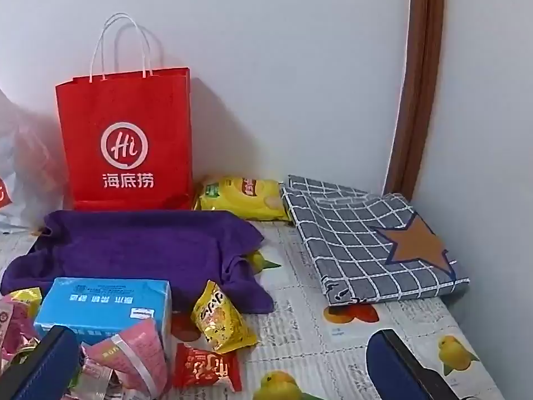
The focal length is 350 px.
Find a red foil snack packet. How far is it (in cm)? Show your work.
Location: (199, 367)
Endpoints: (174, 365), (239, 369)
Size in pixels = sqrt((239 - 174)^2 + (369 - 365)^2) = 65 px
Actual size ≈ 7.0 cm
Depth = focal length * actual size / size in pixels = 350 * 7.0 / 65 = 37.7 cm
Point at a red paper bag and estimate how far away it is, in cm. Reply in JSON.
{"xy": [124, 125], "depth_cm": 53.5}
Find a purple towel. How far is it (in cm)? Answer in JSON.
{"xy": [186, 248], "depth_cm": 55.7}
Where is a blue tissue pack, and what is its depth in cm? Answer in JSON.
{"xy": [96, 309], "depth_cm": 36.1}
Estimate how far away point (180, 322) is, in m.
0.431
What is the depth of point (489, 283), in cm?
43.1
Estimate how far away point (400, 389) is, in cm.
8.0
